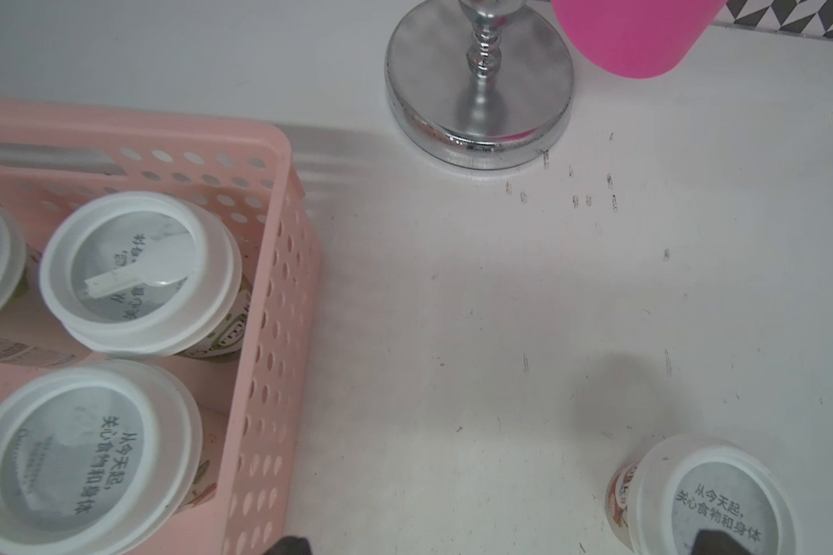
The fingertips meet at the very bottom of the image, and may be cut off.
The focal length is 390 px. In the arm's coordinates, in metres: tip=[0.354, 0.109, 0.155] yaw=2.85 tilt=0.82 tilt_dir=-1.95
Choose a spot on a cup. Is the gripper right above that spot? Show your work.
Cup: at (713, 503)
Where the gripper would land: (458, 506)
Offset right in the picture ≈ 0.113 m
Offset up in the picture ≈ 0.006 m
Picture right, in the arm's axes = (cos(yaw), sin(yaw)) = (cos(2.85), sin(2.85)) = (-0.958, 0.287)
Picture up, in the arm's axes = (-sin(yaw), cos(yaw)) = (-0.287, -0.958)
Move = offset right · picture right + offset up · picture up = 0.113 · (-0.958, 0.287) + 0.006 · (-0.287, -0.958) = (-0.110, 0.027) m
Target = tip + move = (0.354, 0.109) + (-0.110, 0.027) = (0.244, 0.136) m
Length of the move = √((-0.110)² + 0.027²) = 0.113 m
Lined up (within 0.02 m)? 0.113 ≥ 0.02, so no
